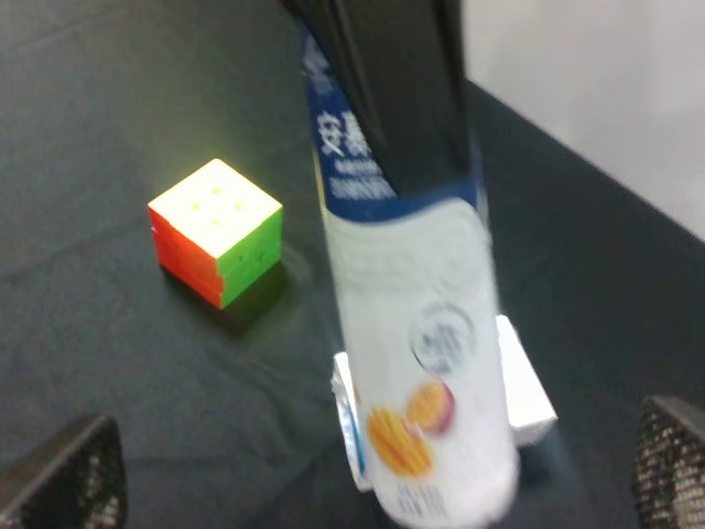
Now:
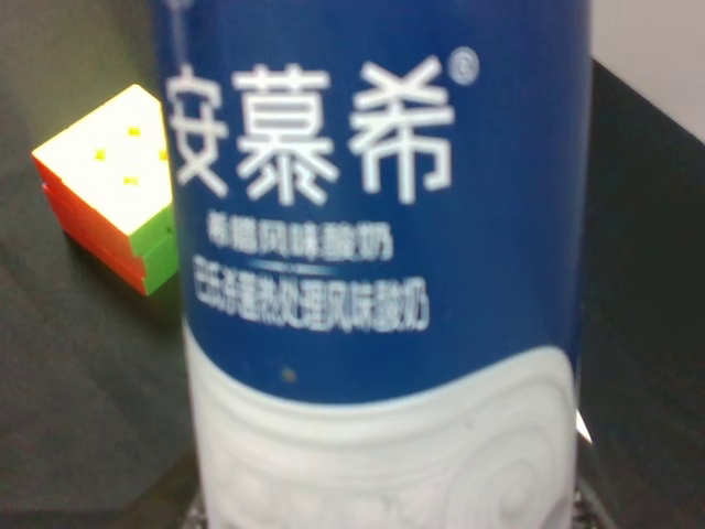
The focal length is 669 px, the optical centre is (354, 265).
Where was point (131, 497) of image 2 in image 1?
[215, 448]
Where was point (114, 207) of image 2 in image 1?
[205, 240]
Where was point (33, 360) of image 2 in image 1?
[142, 354]
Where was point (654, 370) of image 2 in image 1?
[610, 368]
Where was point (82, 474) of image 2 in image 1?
[180, 431]
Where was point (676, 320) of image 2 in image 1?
[628, 330]
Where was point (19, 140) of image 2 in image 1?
[125, 201]
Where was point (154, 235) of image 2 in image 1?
[231, 261]
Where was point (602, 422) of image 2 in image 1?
[567, 405]
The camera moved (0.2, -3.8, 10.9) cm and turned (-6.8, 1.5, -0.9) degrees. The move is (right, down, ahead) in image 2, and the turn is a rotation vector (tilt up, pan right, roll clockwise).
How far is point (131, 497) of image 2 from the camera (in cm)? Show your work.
Same point in image 1: (215, 448)
Lens distortion: small
Without the rotation = (215, 448) rotated by (6.8, -1.5, 0.9) degrees = (198, 363)
Disparity in y = 363 - 497 = -134 px
Pixels from centre = 363 - 265 = 98 px
Depth = (focal length * move down - pixels from centre * move ahead) / disparity = (669 * (-3.8) - 98 * 10.9) / (-134) = (-2542.2 - 1068.2) / (-134) = -3610.4 / (-134) = 26.9 cm
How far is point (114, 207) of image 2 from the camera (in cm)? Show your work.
Same point in image 1: (205, 240)
Lens distortion: small
Without the rotation = (205, 240) rotated by (6.8, -1.5, 0.9) degrees = (186, 157)
Disparity in x = 186 - 114 = 72 px
Pixels from centre = 186 - 354 = -168 px
Depth = (focal length * move right - pixels from centre * move ahead) / disparity = (669 * 0.2 - (-168) * 10.9) / 72 = (133.8 - (-1831.2)) / 72 = 1965 / 72 = 27.3 cm
